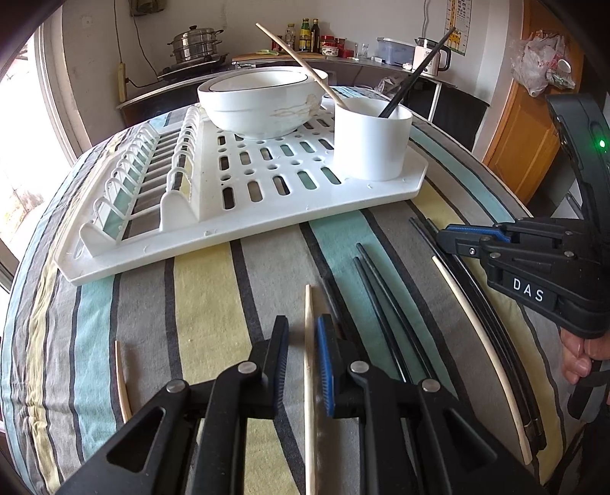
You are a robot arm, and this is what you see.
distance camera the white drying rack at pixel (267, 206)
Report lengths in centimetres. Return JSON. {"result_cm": 17.2}
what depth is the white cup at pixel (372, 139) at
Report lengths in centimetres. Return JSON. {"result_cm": 15.8}
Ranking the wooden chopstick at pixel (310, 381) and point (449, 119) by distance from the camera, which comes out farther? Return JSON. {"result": "point (449, 119)"}
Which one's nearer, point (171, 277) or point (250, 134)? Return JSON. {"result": "point (171, 277)"}
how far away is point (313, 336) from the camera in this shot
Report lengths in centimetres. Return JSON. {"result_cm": 12.4}
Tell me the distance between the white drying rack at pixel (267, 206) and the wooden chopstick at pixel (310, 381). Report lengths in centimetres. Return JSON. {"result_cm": 12.4}
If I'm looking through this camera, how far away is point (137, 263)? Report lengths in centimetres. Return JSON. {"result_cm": 14.0}
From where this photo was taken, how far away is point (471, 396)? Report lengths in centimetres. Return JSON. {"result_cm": 9.8}
